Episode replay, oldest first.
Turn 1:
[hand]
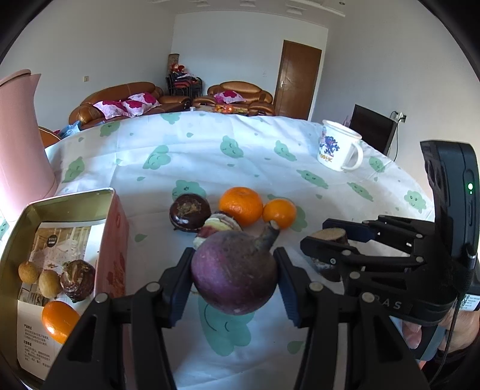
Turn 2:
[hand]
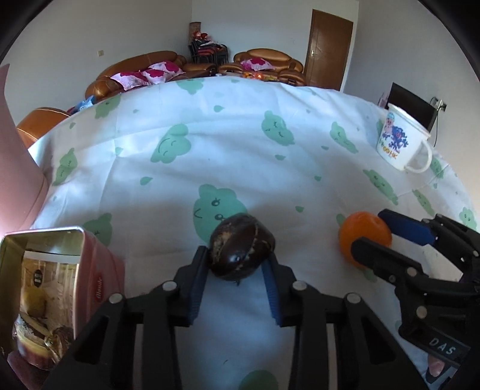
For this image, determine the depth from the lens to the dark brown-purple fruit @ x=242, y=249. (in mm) That's 96 millimeters.
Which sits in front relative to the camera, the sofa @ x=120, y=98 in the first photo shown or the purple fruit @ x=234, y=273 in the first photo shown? The purple fruit is in front.
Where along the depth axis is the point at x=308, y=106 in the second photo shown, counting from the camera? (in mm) It's roughly 251 millimeters from the lens.
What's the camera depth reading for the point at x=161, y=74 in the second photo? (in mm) That's 1840 millimeters.
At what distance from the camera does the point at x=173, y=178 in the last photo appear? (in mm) Around 175 millimeters.
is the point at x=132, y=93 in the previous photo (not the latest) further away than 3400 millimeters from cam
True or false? False.
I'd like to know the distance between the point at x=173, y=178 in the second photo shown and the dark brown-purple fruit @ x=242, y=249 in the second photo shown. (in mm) roughly 114 millimeters
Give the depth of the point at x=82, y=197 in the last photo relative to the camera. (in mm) I'd say 152 millimeters.
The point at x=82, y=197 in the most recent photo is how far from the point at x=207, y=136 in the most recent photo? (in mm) Around 170 millimeters, point to point.
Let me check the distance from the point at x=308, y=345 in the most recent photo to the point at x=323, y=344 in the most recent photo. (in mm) Approximately 5 millimeters.
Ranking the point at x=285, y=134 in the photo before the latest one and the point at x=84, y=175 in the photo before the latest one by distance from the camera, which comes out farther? I think the point at x=285, y=134 in the photo before the latest one.
